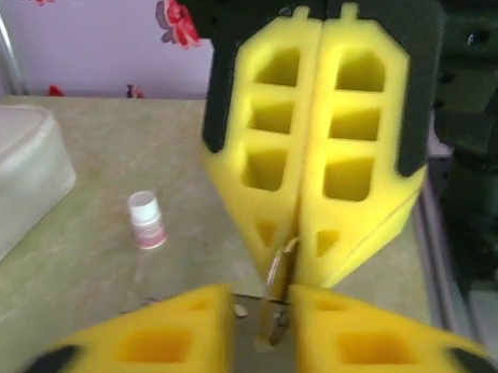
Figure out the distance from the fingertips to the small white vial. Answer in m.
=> Around 0.31 m.
